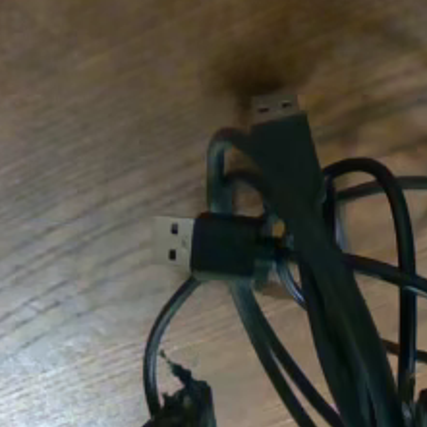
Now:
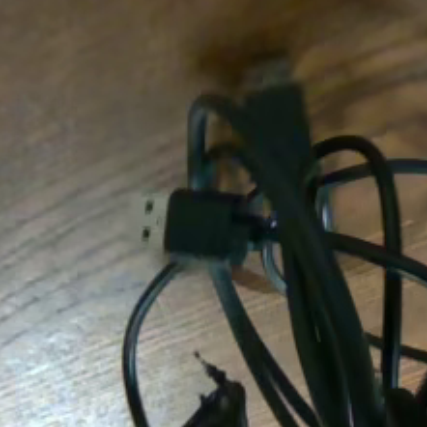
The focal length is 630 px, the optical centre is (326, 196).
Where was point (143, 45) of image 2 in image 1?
[178, 66]
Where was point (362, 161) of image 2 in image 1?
[370, 179]
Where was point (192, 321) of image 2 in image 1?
[204, 326]
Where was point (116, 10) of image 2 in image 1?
[155, 34]
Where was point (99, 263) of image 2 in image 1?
[121, 269]
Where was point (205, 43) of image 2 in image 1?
[235, 66]
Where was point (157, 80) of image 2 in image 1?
[188, 98]
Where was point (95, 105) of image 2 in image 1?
[129, 120]
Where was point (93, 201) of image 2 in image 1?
[120, 210]
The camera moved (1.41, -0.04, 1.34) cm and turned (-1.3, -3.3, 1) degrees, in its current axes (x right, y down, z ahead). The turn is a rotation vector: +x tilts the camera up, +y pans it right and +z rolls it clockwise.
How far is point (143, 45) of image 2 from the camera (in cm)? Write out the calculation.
In image 1: (178, 66)
Lens distortion: small
With the camera's turn undone = (178, 66) rotated by (1.3, 3.3, -1) degrees = (213, 55)
Shift in x = 213 - 143 = 70 px
Pixels from centre = 213 - 326 = -113 px
Depth = (focal length × move right - pixels from centre × move ahead) / shift = (630 × 1.41 - (-113) × 1.34) / 70 = (888.3 - (-151.42)) / 70 = 1039.72 / 70 = 14.9 cm
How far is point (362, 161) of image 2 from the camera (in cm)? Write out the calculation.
In image 1: (370, 179)
Lens distortion: small
With the camera's turn undone = (370, 179) rotated by (1.3, 3.3, -1) degrees = (406, 163)
Shift in x = 406 - 362 = 44 px
Pixels from centre = 406 - 326 = 80 px
Depth = (focal length × move right - pixels from centre × move ahead) / shift = (630 × 1.41 - 80 × 1.34) / 44 = (888.3 - 107.2) / 44 = 781.1 / 44 = 17.8 cm
